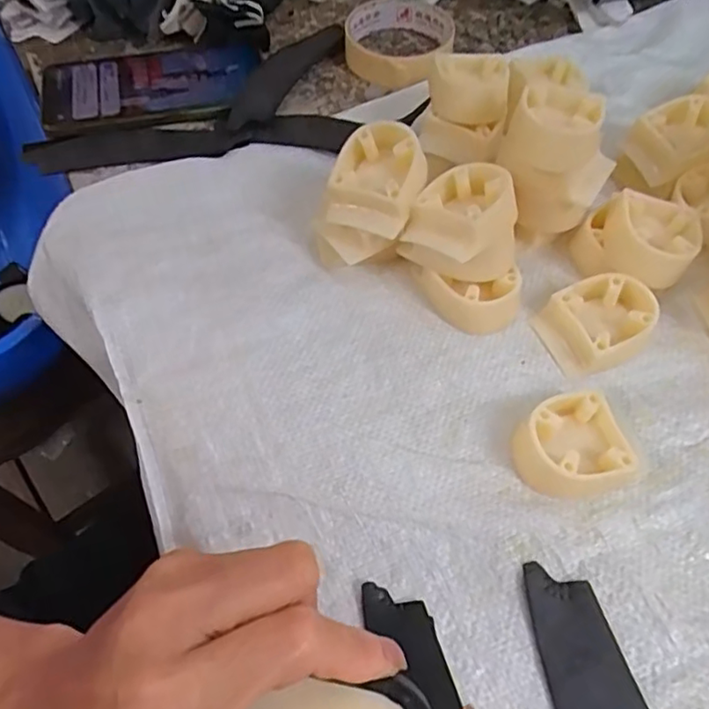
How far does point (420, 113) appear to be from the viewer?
39.9 centimetres

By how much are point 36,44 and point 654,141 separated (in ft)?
1.593

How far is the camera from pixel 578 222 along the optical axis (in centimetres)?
36.2

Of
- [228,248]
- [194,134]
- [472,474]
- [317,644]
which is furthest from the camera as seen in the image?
[194,134]

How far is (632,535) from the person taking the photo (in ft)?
0.934

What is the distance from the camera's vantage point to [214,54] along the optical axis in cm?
47.9

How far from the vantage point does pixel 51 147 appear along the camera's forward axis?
1.385 ft

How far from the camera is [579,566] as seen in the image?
27.9 cm

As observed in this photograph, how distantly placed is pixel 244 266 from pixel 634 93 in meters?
0.325

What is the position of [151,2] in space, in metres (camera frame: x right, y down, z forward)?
(-0.156, -0.271, 0.466)

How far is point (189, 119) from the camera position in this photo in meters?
0.441

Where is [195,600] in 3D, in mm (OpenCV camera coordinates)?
(-45, 69, 170)

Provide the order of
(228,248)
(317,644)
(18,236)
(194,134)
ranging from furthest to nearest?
1. (18,236)
2. (194,134)
3. (228,248)
4. (317,644)

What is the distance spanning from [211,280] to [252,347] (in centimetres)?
5.4

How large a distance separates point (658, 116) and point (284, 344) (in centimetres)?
28.3

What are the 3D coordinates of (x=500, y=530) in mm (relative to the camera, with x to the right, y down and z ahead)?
(69, 83, 286)

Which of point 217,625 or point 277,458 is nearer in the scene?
point 217,625

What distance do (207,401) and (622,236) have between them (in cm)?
25.0

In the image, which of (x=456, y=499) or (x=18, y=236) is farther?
(x=18, y=236)

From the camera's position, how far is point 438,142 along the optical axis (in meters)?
0.390

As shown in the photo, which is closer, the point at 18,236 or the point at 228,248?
the point at 228,248

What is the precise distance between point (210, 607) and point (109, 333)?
8.47 inches

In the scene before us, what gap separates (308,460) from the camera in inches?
11.90
